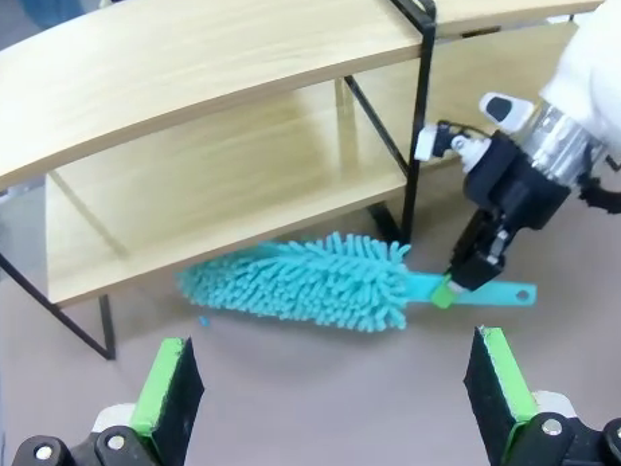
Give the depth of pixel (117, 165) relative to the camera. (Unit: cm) 55.1
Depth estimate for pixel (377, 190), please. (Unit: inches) 19.7
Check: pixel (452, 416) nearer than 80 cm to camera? Yes.
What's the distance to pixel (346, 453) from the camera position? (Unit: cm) 51.1
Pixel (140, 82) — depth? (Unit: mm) 349
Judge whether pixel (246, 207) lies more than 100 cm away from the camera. No.
